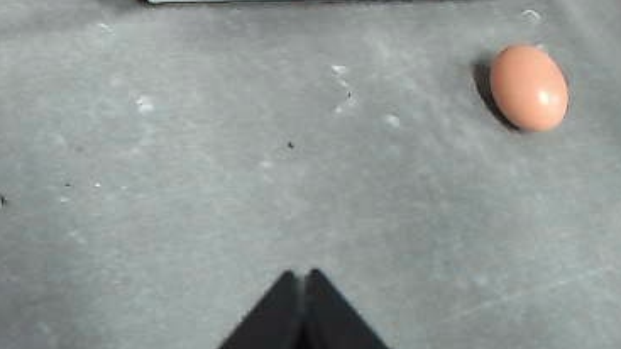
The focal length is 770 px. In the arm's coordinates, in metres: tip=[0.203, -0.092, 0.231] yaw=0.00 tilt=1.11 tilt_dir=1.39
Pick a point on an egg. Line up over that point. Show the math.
Egg: pixel (530, 88)
Where the gripper would land: below the picture
Error right in the picture ~ 0.213 m
Error up in the picture ~ 0.262 m
Picture right, in the arm's axes = (cos(yaw), sin(yaw)) = (cos(0.00), sin(0.00)) = (1.000, 0.000)
Picture up, in the arm's axes = (-sin(yaw), cos(yaw)) = (0.000, 1.000)
Move = error right * picture right + error up * picture up = 0.213 * (1.000, 0.000) + 0.262 * (0.000, 1.000) = (0.213, 0.262) m
Goal = tip + move = (0.203, -0.092) + (0.213, 0.262) = (0.416, 0.170) m
Length of the move = sqrt(0.213**2 + 0.262**2) = 0.338 m
Lined up already (within 0.02 m)? 0.338 >= 0.02, so no
